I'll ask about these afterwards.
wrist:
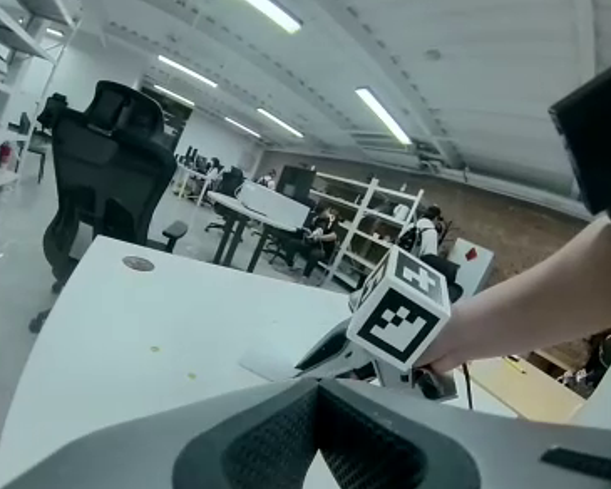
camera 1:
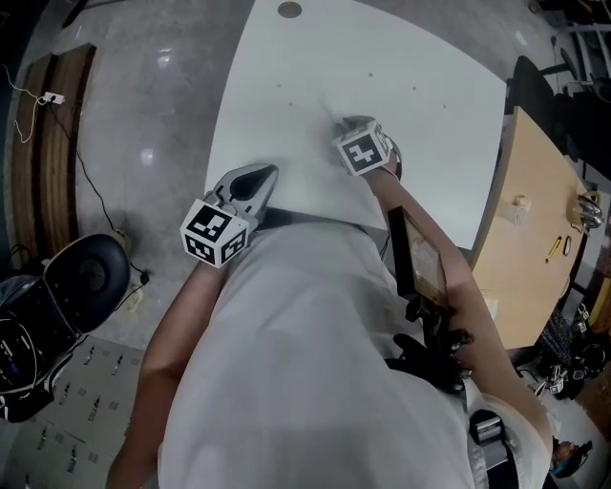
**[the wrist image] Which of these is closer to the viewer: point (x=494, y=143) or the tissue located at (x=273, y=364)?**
Of the tissue located at (x=273, y=364) and point (x=494, y=143), the one nearer the lens is the tissue located at (x=273, y=364).

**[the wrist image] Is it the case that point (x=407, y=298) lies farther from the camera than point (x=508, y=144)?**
no

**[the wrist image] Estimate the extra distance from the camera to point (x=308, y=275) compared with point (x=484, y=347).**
With point (x=484, y=347) set to zero depth, point (x=308, y=275) sits at 3.23 m.

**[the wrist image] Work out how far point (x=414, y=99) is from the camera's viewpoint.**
The distance between the lens and point (x=414, y=99) is 2.73 m.

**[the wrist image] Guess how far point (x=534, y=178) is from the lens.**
Measured from the camera, point (x=534, y=178) is 2.83 m away.

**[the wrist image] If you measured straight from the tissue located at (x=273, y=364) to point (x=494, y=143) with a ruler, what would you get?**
The direct distance between the tissue located at (x=273, y=364) and point (x=494, y=143) works out to 3.83 m.

